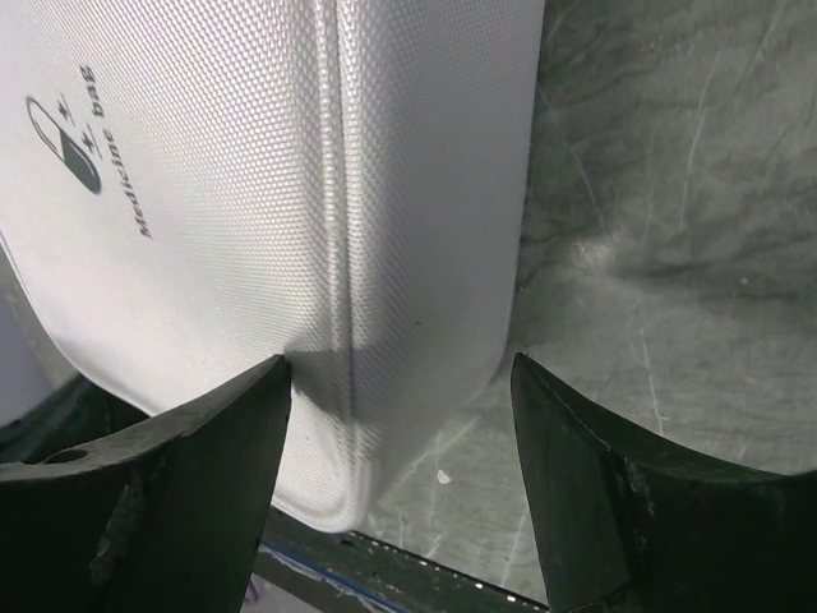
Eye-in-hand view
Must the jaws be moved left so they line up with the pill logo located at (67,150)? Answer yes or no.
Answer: Yes
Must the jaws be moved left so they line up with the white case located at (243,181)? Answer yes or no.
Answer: Yes
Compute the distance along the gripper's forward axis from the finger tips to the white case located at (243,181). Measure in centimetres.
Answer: Around 1.8 cm to go.
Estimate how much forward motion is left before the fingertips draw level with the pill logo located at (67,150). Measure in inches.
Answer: Estimated 2.5 in.
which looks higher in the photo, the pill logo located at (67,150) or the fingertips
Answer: In the photo, the pill logo located at (67,150) appears higher than the fingertips.
